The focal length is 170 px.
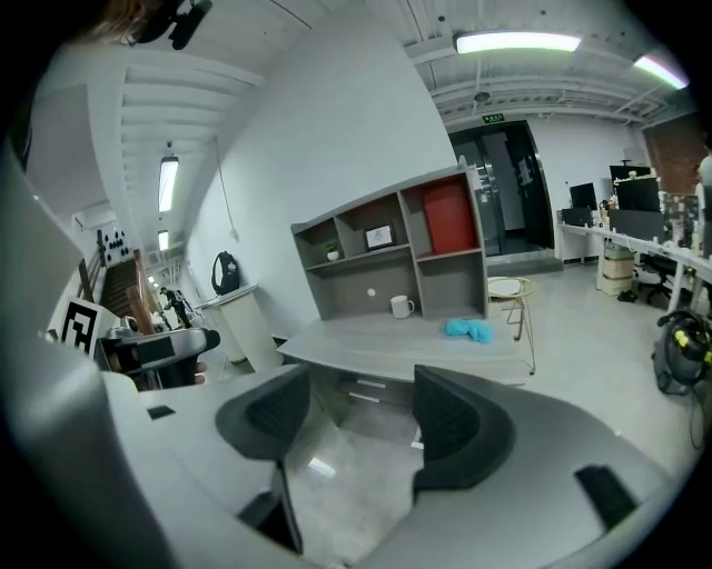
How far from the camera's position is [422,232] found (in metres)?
0.716

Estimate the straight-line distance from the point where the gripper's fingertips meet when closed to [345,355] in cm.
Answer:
58.5

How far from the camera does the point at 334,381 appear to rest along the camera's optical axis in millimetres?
1011

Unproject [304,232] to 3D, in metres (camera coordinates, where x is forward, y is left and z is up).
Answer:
(0.945, 0.337, 0.300)

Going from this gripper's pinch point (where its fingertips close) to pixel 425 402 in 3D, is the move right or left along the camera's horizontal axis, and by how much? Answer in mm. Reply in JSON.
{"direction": "right", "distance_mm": 42}

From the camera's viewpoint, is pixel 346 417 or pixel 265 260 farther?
pixel 265 260

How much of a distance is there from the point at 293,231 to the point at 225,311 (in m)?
0.847

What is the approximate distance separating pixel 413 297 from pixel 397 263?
193 millimetres

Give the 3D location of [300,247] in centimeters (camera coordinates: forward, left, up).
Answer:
(95.1, 35.6, 21.4)

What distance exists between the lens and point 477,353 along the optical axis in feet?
1.428

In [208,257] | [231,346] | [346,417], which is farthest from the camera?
[208,257]

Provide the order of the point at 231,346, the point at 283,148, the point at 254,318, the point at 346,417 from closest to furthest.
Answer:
the point at 283,148, the point at 346,417, the point at 254,318, the point at 231,346

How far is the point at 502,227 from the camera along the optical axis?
2.500m

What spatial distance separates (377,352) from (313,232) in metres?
0.784

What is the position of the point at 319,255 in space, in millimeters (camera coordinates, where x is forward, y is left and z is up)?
(1033, 260, 179)

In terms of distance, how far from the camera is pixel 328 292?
1094mm

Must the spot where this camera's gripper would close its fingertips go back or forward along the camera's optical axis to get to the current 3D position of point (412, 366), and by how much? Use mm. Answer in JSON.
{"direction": "forward", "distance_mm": 378}

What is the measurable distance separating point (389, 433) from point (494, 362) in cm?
89.2

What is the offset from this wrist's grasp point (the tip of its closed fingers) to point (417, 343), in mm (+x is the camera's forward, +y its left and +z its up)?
(479, -218, -173)

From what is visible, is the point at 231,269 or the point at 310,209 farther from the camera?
the point at 231,269

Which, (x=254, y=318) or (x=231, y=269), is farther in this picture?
(x=231, y=269)

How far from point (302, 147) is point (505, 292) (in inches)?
75.53

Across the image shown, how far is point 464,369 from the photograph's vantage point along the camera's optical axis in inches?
15.79

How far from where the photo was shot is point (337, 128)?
701mm

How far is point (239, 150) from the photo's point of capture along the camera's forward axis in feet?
3.636

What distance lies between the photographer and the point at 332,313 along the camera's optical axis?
110.4cm

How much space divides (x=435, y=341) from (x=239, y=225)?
190.5cm
